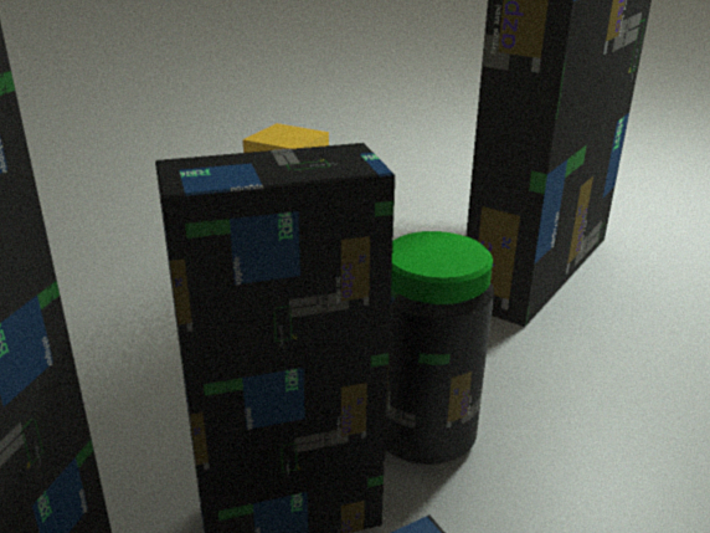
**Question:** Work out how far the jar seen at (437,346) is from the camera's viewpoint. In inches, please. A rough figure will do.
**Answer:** 14 inches

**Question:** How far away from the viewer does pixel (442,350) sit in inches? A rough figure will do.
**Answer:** 14 inches

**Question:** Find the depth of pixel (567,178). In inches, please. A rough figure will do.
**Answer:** 20 inches

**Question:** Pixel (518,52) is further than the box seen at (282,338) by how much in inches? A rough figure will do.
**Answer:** 6 inches

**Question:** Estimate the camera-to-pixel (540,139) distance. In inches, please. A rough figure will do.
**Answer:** 18 inches

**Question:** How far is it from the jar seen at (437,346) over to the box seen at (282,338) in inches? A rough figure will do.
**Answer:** 4 inches

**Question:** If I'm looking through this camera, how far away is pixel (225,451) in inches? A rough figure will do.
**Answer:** 12 inches

